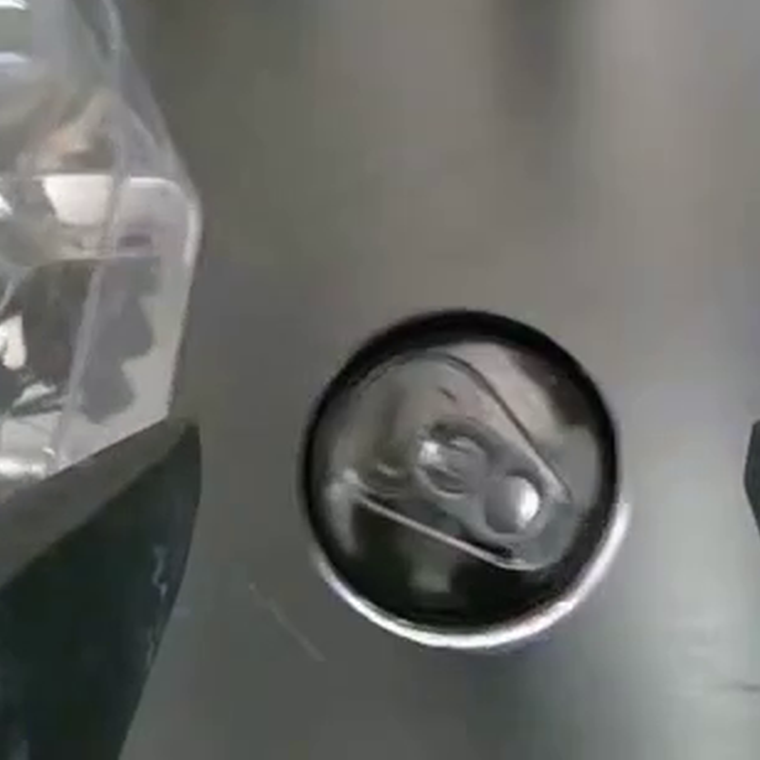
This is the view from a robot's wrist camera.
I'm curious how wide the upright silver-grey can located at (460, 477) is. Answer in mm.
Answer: ~111 mm.
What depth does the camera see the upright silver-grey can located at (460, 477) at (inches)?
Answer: ~11.2 in.
